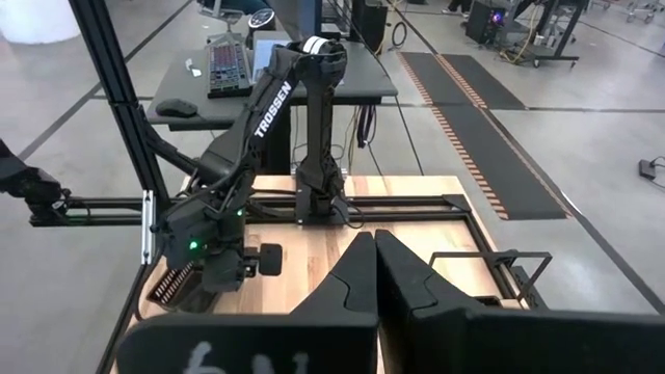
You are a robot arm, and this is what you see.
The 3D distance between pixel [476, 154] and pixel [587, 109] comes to 1.77 meters.
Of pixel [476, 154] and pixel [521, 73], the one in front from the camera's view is pixel [476, 154].
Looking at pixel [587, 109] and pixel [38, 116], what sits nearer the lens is pixel [38, 116].
